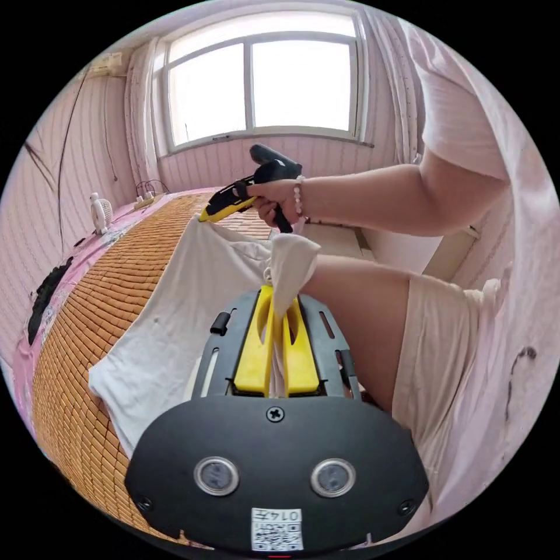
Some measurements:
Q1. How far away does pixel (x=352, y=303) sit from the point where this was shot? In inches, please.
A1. 8.9 in

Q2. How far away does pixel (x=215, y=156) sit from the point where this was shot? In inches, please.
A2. 53.8 in

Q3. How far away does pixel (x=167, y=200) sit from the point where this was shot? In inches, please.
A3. 40.0 in

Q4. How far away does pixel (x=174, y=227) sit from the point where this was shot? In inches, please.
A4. 25.3 in

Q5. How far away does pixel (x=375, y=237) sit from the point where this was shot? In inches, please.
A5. 58.3 in

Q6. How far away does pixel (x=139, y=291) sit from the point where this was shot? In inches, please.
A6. 14.7 in

